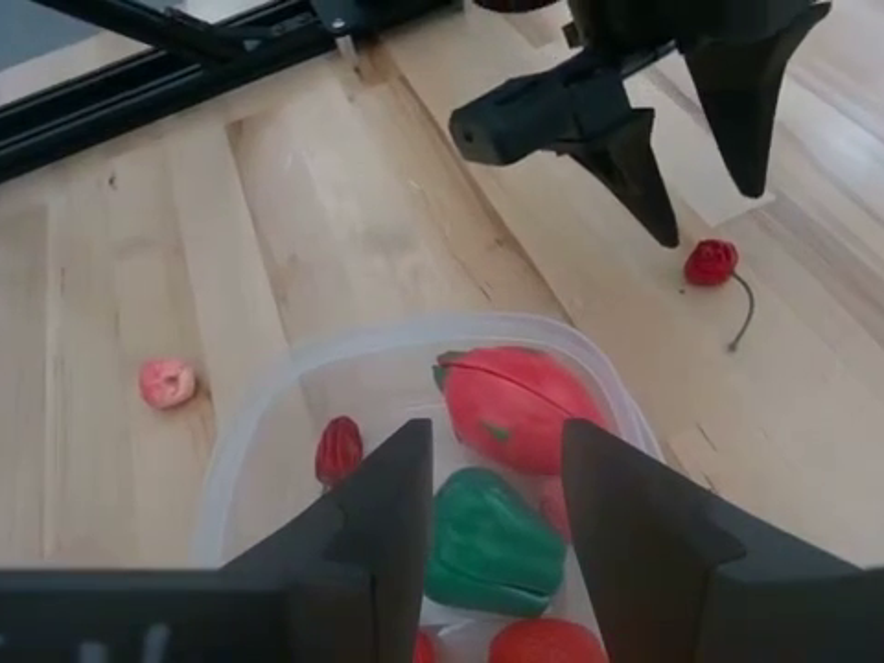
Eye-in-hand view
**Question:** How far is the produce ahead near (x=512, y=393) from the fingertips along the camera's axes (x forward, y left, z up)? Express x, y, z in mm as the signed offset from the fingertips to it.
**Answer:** (114, -13, -3)

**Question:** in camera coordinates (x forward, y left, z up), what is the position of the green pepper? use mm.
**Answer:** (196, -17, -71)

